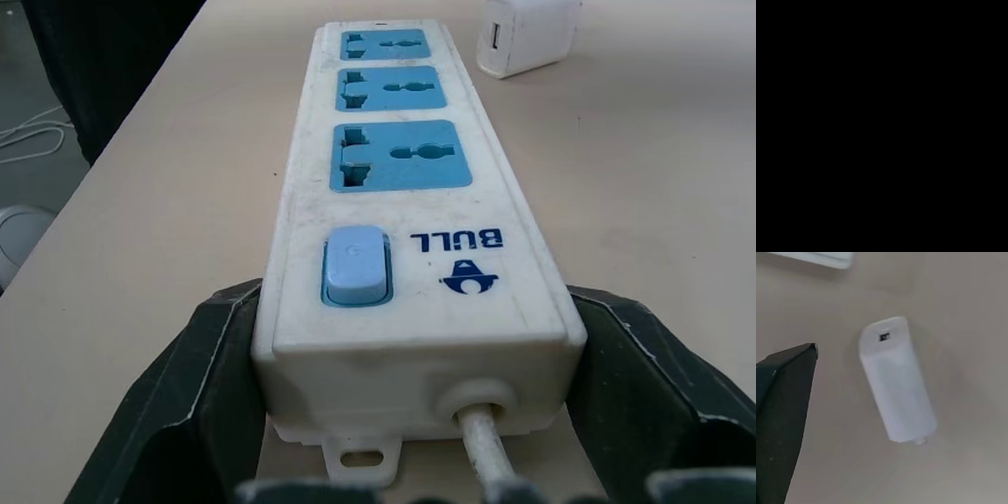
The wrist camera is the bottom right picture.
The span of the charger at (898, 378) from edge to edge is 25 millimeters.
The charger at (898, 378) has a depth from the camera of 161 millimeters.
